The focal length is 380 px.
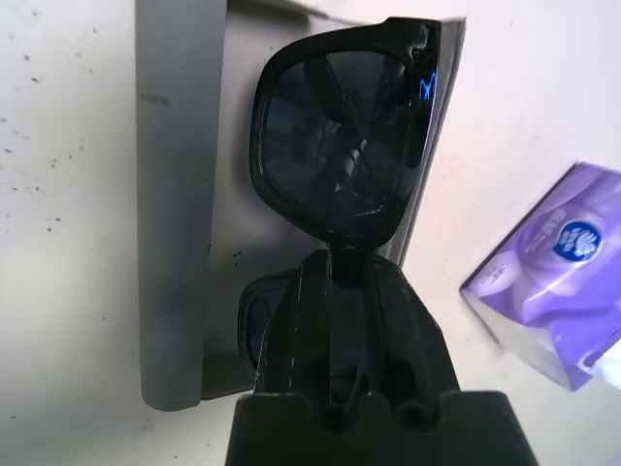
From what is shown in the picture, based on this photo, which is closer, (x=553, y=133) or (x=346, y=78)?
(x=346, y=78)

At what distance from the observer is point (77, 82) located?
113mm

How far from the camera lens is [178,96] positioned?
105mm

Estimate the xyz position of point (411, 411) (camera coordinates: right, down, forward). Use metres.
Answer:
(0.018, 0.031, 0.065)

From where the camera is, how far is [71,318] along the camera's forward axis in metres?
0.14

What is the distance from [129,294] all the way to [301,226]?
7.6cm

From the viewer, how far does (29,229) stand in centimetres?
12.4

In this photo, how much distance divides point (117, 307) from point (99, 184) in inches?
1.99

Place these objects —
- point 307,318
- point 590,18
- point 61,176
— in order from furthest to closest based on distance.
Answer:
point 590,18 → point 61,176 → point 307,318

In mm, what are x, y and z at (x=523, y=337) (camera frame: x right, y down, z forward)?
(139, 69, 243)

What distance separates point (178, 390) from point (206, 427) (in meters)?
0.07

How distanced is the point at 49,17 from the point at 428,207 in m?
0.18

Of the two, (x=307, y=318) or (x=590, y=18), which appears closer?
(x=307, y=318)

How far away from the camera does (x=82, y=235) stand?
132 mm

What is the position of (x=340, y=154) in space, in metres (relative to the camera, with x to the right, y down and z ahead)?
(0.011, -0.023, 0.118)

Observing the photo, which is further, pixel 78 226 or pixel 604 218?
pixel 604 218

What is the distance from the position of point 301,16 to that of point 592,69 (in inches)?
7.59

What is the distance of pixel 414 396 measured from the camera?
74 mm

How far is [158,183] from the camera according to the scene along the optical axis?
0.375ft

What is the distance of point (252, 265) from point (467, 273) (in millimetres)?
155

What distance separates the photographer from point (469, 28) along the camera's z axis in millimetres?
171

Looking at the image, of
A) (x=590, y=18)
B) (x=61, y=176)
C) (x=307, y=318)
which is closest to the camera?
(x=307, y=318)

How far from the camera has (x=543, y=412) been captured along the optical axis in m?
0.46
